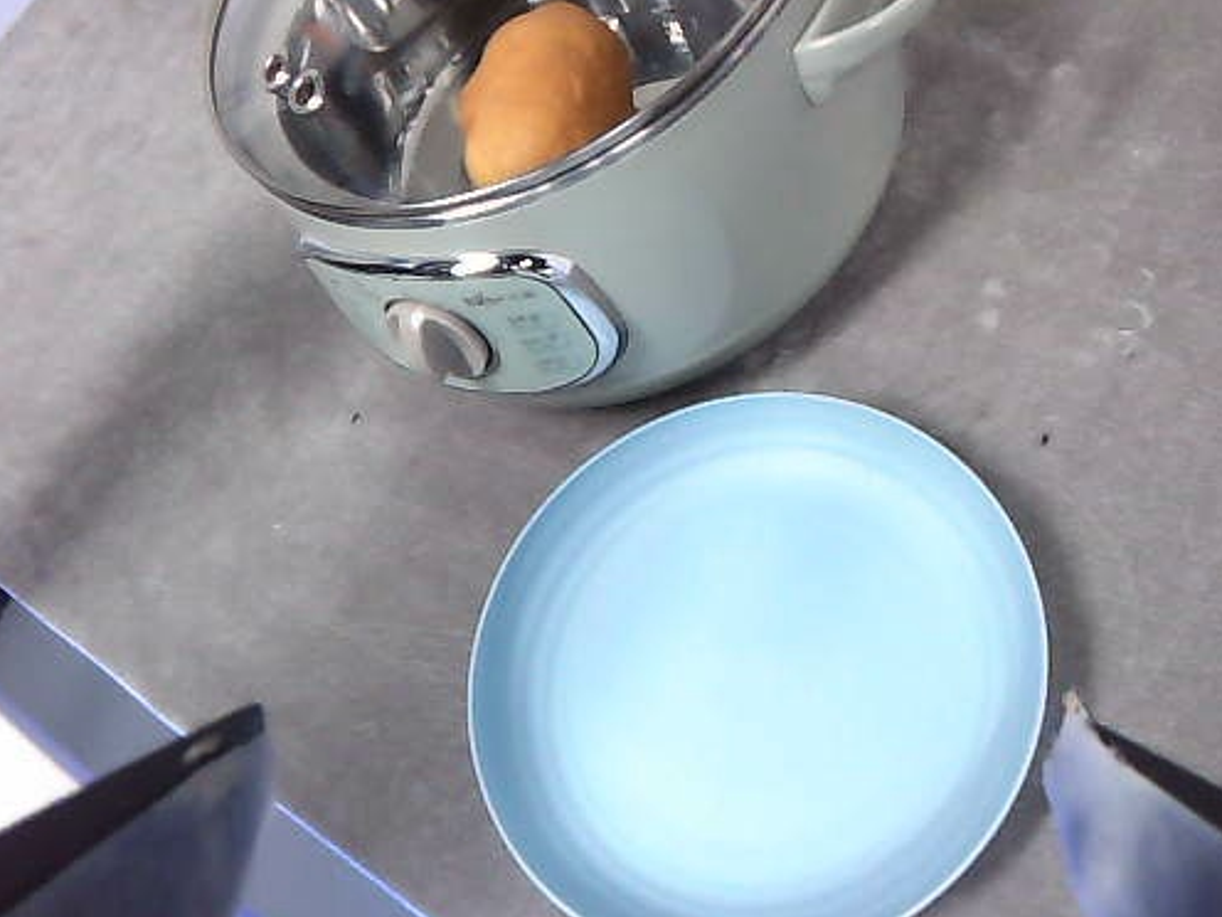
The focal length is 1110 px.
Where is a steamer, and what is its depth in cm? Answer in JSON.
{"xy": [695, 255], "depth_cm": 37.5}
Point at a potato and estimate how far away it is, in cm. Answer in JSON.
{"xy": [548, 87], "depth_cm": 40.1}
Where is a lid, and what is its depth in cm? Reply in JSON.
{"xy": [351, 57], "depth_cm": 43.3}
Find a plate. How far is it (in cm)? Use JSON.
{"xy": [757, 674], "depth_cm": 39.1}
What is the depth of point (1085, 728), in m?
0.126
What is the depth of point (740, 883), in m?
0.363
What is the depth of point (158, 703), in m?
0.484
